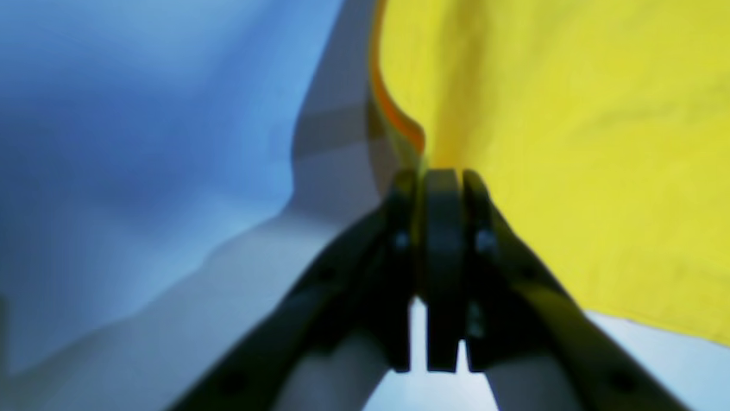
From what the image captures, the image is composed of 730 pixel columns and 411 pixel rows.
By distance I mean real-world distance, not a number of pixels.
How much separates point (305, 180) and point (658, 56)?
6.66 inches

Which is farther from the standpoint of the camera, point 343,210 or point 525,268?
point 343,210

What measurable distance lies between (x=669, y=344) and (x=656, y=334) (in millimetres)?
10

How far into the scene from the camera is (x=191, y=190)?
6.58 inches

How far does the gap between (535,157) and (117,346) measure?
167 millimetres

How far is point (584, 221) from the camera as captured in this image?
7.85 inches

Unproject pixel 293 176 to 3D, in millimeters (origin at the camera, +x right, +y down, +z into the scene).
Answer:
(-25, -10, 176)

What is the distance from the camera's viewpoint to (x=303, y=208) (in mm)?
176

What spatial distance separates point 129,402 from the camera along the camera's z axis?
0.162 m

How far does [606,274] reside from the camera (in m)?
0.203

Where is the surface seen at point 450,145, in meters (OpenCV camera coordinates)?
(0.034, -0.023, 0.183)

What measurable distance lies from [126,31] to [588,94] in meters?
0.175

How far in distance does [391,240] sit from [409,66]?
106mm

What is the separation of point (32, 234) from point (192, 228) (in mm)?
45

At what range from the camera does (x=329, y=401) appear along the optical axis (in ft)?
0.255

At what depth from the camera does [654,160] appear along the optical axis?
0.204 meters

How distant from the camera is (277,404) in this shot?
60 mm

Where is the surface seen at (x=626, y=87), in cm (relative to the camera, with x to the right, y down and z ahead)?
(11.7, -5.3, 19.9)

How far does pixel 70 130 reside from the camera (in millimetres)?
161

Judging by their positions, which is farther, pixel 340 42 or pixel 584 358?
pixel 340 42

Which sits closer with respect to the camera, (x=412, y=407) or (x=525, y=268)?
(x=525, y=268)
